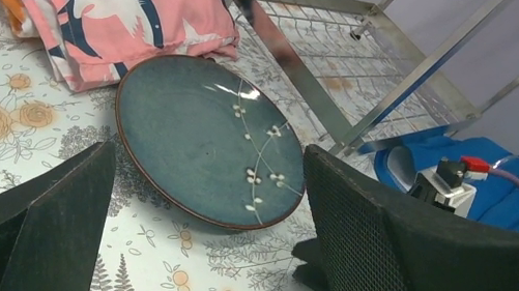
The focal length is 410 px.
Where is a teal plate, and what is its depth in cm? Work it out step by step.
Location: (201, 132)
Edge pixels: (132, 69), (288, 214)
Apparent span = √((288 - 132)² + (214 - 69)²) = 213 px
Actual span ≈ 20.6 cm
Depth = focal length · actual span / apparent span = 410 · 20.6 / 213 = 39.7 cm
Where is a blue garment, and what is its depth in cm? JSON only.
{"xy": [502, 206], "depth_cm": 49.3}
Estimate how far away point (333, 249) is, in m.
0.11
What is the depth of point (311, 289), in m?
0.36
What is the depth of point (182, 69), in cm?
44.9
